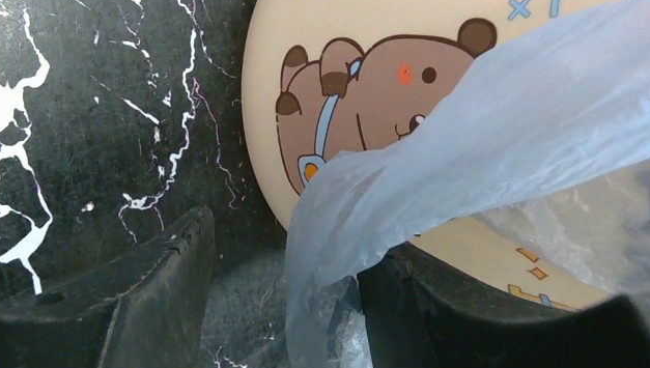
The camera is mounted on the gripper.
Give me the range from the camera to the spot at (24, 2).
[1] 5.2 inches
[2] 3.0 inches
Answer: 1
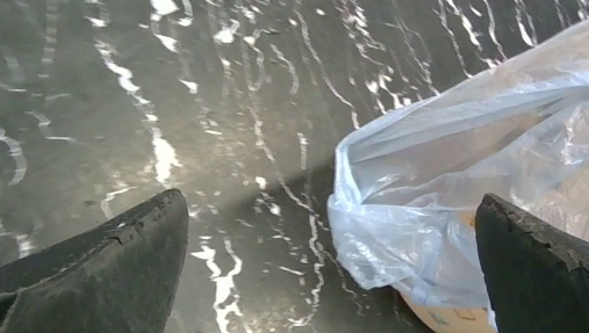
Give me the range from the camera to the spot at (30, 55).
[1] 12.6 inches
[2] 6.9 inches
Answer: 1
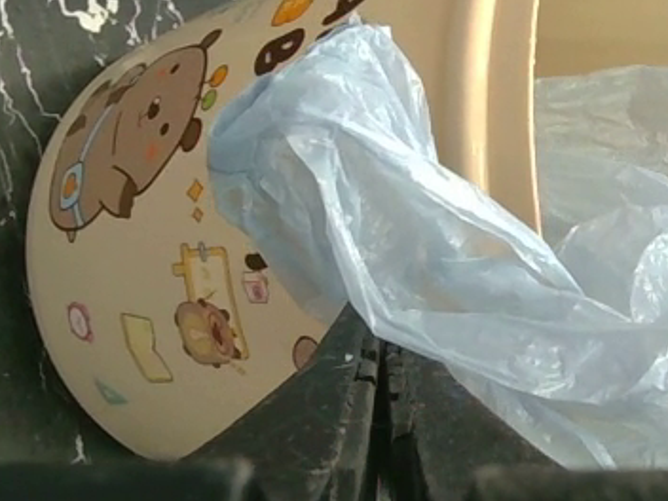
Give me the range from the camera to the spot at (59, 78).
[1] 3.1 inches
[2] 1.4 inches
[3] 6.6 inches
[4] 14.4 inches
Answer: 4
